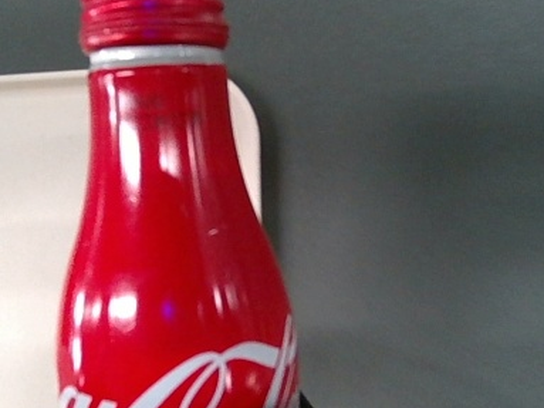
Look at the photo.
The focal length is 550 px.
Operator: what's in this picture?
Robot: a shiny bottle with white lettering sits in front of a pale, round-cornered object on a dark grey surface.
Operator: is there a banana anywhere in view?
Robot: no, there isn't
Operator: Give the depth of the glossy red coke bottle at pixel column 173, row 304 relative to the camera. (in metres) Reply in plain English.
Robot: Roughly 0.094m.
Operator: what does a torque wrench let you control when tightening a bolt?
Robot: how much torque you apply
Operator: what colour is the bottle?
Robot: the bottle is red.
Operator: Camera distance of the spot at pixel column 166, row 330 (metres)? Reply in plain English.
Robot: Approximately 0.093m.
